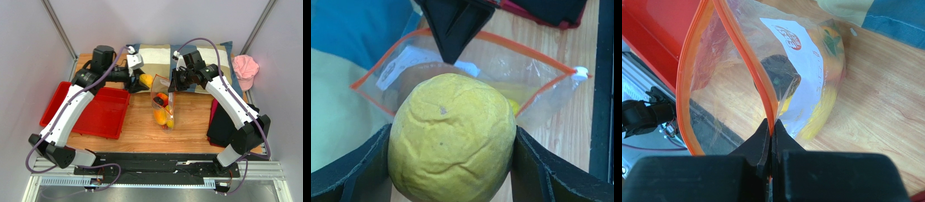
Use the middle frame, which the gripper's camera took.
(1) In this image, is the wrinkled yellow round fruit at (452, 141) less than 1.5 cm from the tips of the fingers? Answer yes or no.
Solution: No
